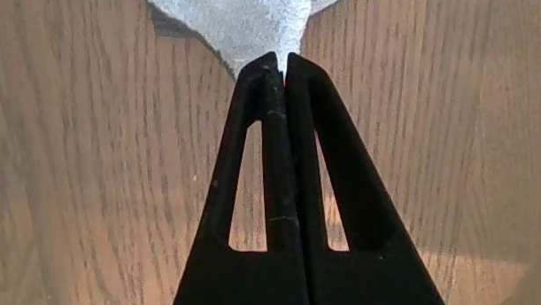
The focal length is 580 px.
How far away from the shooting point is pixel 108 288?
358mm

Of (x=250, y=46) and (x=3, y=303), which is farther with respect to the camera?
(x=3, y=303)

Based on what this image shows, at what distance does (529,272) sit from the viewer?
14.80 inches

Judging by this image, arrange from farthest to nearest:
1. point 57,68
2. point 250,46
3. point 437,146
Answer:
1. point 437,146
2. point 57,68
3. point 250,46

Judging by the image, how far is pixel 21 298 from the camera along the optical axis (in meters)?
0.355

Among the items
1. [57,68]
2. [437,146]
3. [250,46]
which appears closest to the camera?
[250,46]

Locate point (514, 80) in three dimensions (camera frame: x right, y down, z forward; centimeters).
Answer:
(12.8, -3.9, 31.3)

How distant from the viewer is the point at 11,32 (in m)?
0.276

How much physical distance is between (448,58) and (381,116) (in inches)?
1.82

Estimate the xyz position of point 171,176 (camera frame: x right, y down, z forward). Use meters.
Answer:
(-0.057, 0.014, 0.326)

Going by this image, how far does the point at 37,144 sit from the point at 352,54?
0.175 m

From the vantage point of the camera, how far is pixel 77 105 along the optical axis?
298 millimetres

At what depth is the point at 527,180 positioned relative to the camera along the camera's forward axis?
0.344 meters

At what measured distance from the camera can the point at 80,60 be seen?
28.7cm

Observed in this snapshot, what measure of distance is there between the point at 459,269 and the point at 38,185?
0.846 ft

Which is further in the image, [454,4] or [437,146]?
[437,146]

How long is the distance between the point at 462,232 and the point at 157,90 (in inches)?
7.88

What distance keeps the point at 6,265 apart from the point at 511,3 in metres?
0.316

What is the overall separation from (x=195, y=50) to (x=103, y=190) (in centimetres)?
9.8

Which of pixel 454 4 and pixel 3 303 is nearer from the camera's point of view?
pixel 454 4

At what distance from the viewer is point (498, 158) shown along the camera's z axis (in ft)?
1.100

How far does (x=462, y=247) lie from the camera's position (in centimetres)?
36.4

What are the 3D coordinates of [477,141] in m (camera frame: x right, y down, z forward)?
(0.114, -0.007, 0.329)
